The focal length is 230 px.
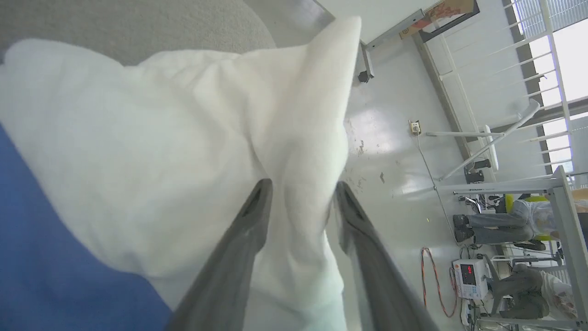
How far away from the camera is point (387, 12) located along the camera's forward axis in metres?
1.025

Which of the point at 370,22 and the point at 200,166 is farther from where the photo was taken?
the point at 370,22

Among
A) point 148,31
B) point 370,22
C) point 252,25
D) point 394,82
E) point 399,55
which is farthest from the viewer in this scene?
point 399,55

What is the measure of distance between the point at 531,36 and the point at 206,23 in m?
3.258

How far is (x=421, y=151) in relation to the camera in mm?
1673

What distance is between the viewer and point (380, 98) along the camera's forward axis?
141.3cm

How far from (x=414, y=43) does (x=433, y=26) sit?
13.24 inches

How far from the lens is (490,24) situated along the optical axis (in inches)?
86.68

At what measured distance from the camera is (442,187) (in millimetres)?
1828

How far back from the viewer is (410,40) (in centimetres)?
235.7

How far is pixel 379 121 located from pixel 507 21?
84.53 inches

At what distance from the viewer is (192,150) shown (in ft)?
0.423

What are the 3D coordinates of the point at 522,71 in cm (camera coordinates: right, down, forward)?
(237.5, -96.8, 223.3)

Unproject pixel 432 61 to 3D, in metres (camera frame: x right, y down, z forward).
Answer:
(1.603, -1.195, 2.577)

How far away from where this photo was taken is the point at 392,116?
1.468 metres

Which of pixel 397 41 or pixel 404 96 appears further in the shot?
pixel 397 41

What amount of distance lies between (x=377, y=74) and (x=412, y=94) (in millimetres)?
616

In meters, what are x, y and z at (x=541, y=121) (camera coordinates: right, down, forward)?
(2.665, -0.469, 2.310)

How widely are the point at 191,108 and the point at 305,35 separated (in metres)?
0.959

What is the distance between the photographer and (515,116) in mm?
2436

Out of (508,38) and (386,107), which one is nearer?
(386,107)

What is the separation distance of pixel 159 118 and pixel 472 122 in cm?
342.5

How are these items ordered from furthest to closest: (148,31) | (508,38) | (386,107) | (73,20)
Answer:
(508,38) > (386,107) > (148,31) > (73,20)
